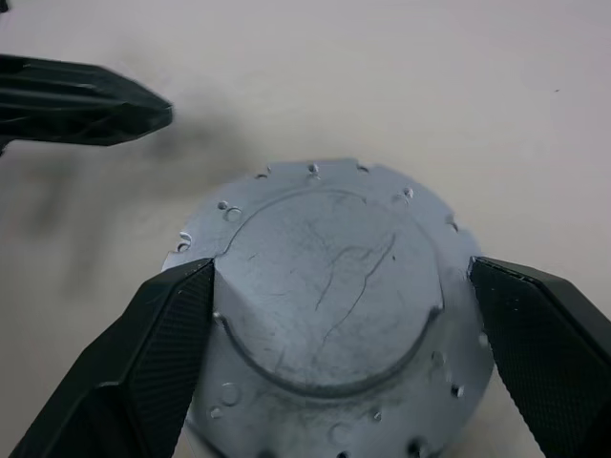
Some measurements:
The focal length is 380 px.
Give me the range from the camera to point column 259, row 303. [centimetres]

9.3cm

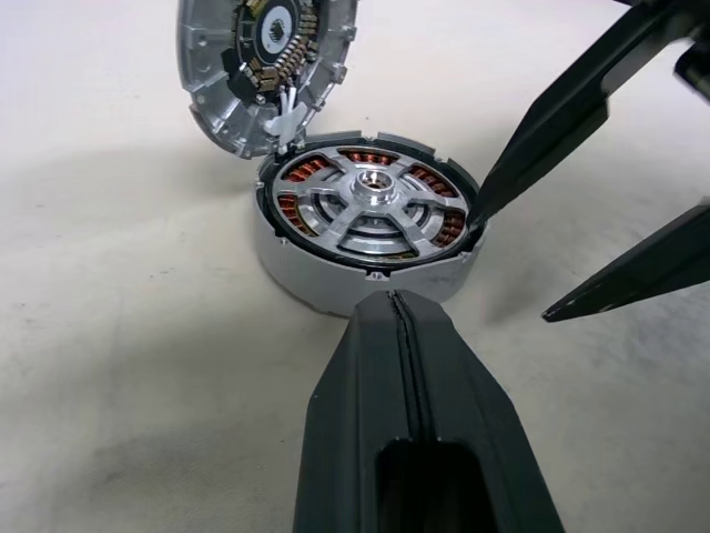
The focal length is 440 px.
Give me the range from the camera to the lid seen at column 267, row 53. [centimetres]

15.8cm

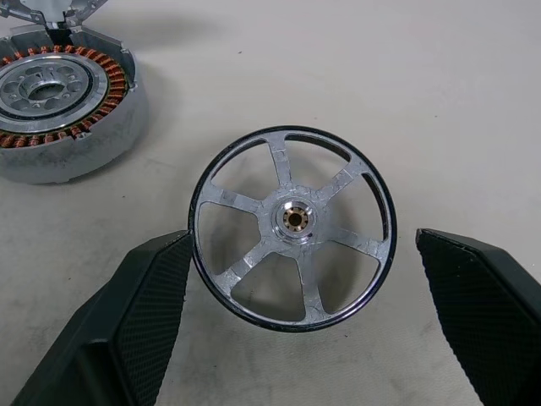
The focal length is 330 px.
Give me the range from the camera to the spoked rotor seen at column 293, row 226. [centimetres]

12.5cm

